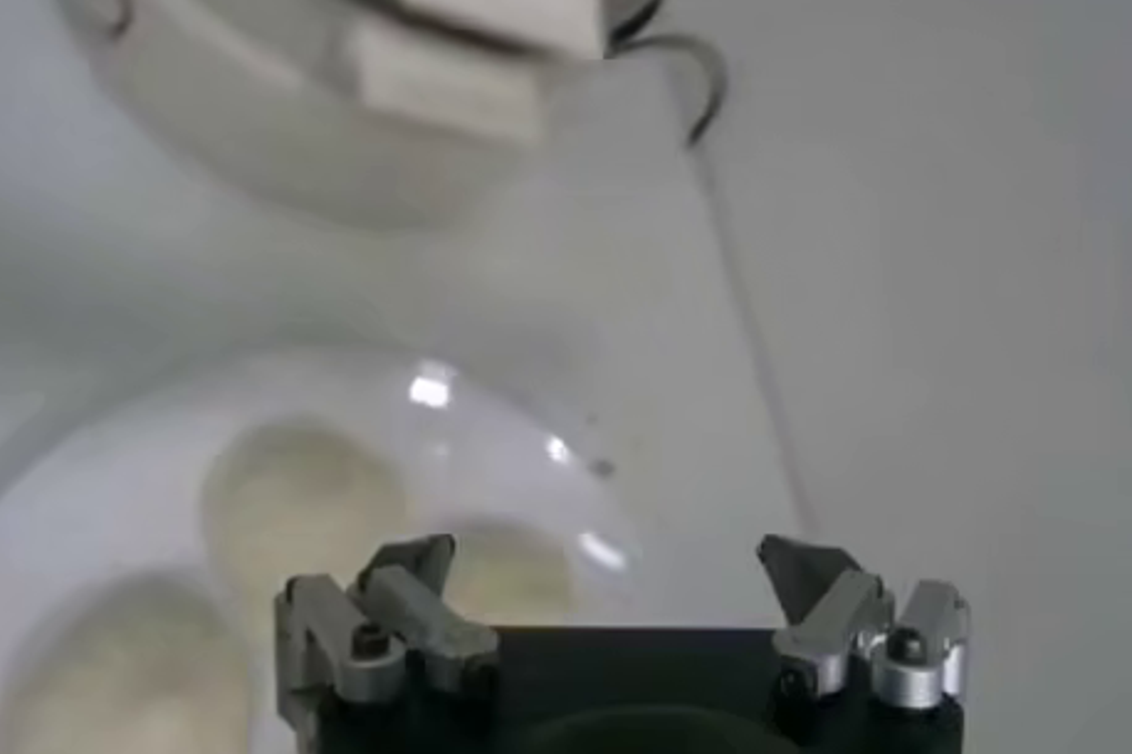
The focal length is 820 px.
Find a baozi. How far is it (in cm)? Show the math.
Pixel: (297, 495)
Endpoints: (213, 569), (368, 450)
Size in the image = √((368 - 213)² + (569 - 450)²) = 195 px
Physical size ≈ 8.2 cm
Distance from the camera = focal length · physical size / size in the image = 820 · 8.2 / 195 = 34.5 cm
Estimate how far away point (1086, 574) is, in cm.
41.7
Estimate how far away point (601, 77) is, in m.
0.623
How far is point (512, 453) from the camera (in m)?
0.414
